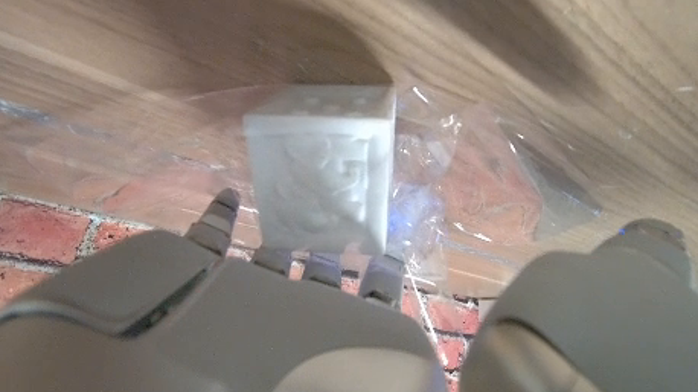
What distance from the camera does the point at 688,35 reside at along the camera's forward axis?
0.130m

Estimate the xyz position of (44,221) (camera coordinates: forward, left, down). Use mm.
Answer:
(413, 365, 29)

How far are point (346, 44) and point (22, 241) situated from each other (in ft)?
1.532

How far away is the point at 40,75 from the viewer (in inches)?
7.32

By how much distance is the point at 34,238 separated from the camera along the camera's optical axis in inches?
15.96

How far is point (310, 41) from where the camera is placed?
0.149 metres

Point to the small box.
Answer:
(317, 165)

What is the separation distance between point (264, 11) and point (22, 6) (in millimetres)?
103

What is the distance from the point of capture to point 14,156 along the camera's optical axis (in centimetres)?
29.4

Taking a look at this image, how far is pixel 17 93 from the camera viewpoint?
20.5 centimetres

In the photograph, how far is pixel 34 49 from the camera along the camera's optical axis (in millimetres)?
169

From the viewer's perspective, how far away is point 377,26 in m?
0.138

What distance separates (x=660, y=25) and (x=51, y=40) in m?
0.259

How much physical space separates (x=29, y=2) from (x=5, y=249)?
382mm

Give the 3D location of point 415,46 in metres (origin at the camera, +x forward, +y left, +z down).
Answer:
(0.145, -0.028, -0.059)
